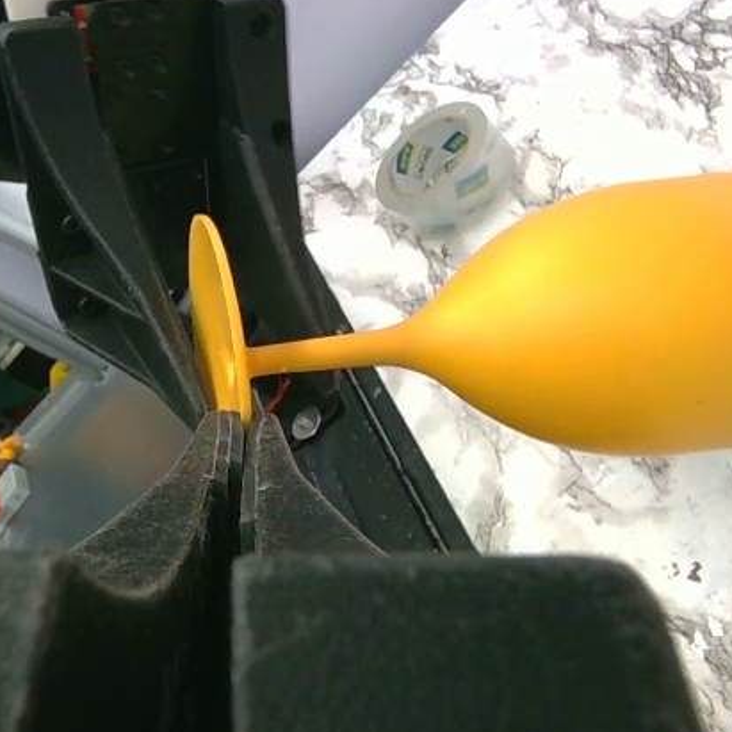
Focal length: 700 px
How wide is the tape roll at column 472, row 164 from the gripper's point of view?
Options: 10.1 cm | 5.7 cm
10.1 cm
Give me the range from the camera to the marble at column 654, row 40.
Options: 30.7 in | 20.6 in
20.6 in
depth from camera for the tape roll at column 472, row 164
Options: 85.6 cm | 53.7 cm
53.7 cm
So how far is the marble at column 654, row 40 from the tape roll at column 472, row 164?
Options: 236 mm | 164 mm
164 mm
